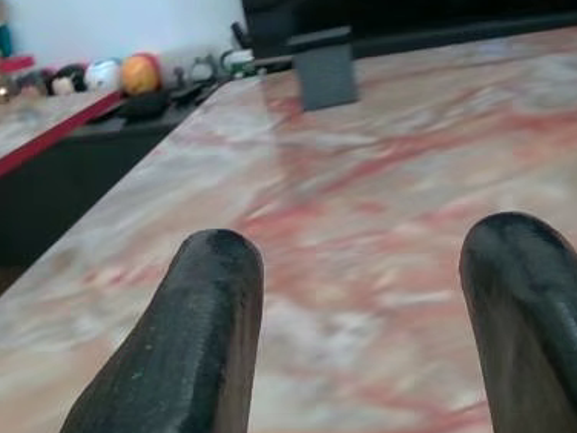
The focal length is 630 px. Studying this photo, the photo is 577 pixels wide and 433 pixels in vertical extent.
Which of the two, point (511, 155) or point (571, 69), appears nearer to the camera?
point (511, 155)

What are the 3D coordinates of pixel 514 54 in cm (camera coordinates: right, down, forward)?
(27.6, -19.7, 74.7)

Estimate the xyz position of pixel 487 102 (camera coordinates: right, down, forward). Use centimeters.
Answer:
(19.2, -11.0, 59.4)

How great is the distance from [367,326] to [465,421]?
0.08 meters

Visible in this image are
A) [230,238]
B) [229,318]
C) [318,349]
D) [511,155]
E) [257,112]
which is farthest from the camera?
[257,112]

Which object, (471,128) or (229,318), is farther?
(471,128)

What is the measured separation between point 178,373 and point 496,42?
0.86 m

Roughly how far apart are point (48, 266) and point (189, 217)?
10.7 cm

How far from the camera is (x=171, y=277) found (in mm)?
87

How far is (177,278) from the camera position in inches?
3.32

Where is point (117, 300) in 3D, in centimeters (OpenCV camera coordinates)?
(-10.5, 5.2, 38.8)

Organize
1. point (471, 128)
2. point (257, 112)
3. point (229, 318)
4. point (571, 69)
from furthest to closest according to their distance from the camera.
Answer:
point (257, 112)
point (571, 69)
point (471, 128)
point (229, 318)

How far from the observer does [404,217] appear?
1.337 feet

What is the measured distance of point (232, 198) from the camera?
0.50 metres

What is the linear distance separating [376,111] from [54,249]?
338 millimetres

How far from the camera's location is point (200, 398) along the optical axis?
0.202ft

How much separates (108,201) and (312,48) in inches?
11.19

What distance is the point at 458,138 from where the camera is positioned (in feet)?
1.70

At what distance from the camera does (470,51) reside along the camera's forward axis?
805 millimetres

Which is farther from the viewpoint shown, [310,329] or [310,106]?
[310,106]

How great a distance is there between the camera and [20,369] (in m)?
0.34

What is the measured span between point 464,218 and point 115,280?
0.23 meters

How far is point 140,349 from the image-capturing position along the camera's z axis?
0.224 ft
